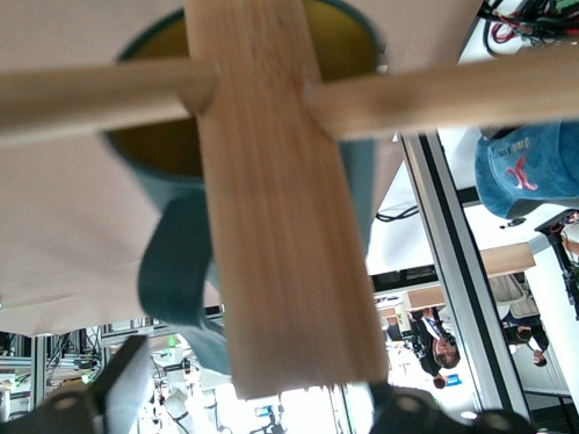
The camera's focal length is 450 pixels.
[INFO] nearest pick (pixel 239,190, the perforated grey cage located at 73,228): not in frame
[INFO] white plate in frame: no
[INFO] pixel 53,41 depth value (cm): 36.3
